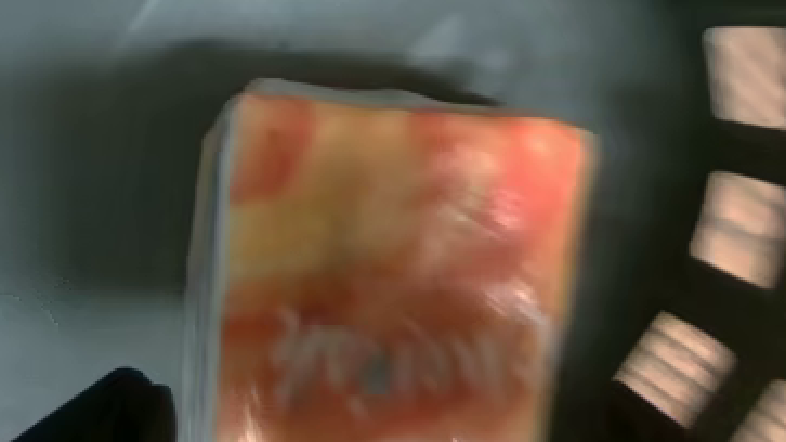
Aligning the fingers with the orange packet, as seen in the wrist camera, takes a vertical move of three centimetres up.
The z-distance from the camera to the orange packet is nine centimetres.
